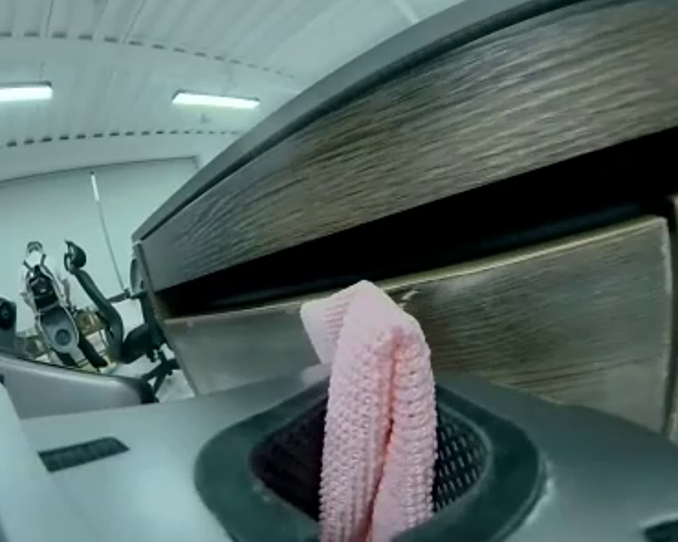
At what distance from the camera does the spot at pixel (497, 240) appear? ~9.5 centimeters.
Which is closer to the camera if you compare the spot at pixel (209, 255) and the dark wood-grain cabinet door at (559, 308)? The dark wood-grain cabinet door at (559, 308).
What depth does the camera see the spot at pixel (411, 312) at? ~12.0 centimeters.
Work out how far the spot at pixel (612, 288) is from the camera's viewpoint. ~7.4 centimeters.
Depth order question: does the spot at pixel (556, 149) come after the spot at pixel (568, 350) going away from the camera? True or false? False.
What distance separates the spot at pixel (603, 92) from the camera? ~5.2 centimeters.
